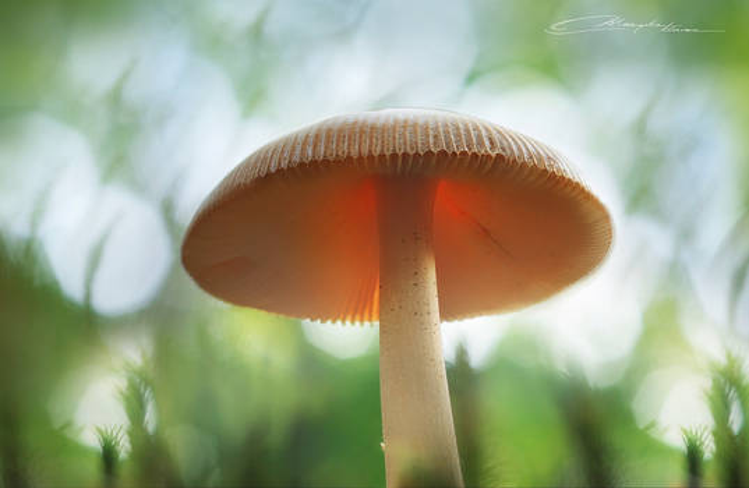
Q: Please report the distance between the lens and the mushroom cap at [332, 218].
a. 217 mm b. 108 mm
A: b
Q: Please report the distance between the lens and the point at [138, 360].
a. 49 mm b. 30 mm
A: a
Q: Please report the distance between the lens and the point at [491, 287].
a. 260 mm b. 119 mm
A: b
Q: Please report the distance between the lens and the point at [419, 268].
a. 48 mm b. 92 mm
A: b
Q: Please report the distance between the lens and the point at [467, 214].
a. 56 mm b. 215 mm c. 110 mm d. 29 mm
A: c
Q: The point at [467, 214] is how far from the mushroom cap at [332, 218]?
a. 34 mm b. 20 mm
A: b
